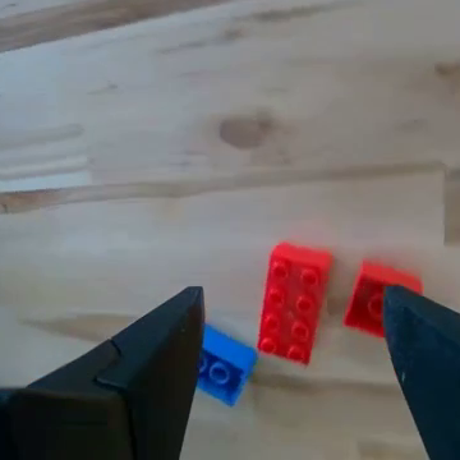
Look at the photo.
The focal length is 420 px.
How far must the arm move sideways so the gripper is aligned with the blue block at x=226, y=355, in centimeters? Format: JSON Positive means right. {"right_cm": -3.0}
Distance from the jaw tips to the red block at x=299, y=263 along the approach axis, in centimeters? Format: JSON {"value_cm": 10.6}
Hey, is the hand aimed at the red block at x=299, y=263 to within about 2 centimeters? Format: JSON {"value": false}
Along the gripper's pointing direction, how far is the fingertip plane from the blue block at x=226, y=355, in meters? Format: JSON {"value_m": 0.117}
